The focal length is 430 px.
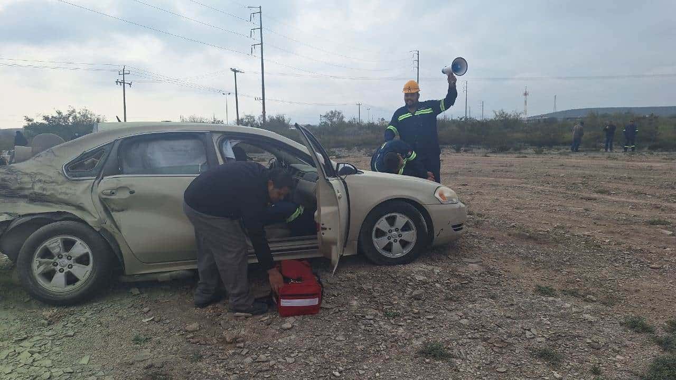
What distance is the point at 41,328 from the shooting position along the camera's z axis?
3.40 meters

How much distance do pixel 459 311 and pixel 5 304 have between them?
3880 mm

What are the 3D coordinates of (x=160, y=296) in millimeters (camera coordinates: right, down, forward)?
(-1630, 976, 3971)

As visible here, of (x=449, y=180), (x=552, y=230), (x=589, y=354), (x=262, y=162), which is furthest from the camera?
(x=449, y=180)

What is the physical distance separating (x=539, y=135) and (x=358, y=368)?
28.4 metres

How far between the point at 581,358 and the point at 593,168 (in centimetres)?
1226

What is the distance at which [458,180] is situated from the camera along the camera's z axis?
11.5 metres

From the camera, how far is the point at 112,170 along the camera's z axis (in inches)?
147

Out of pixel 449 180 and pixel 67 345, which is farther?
pixel 449 180

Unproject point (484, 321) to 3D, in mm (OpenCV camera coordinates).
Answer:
(1115, 1002, 3307)

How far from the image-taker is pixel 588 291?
377 centimetres

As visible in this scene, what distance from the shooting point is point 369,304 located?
12.0 ft

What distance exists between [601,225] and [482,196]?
2.80 metres

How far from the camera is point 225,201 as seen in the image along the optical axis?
335 cm

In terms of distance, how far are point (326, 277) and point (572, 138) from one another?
27.1 m

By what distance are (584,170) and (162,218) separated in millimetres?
12739

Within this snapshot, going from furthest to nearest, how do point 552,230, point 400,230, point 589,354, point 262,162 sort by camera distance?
1. point 262,162
2. point 552,230
3. point 400,230
4. point 589,354

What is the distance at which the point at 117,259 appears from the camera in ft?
12.5

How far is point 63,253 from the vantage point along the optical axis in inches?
143

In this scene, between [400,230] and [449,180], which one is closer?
[400,230]

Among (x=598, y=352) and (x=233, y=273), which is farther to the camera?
(x=233, y=273)

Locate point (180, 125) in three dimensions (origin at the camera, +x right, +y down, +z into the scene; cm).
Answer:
(-145, -59, 398)

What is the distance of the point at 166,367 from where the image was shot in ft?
9.41
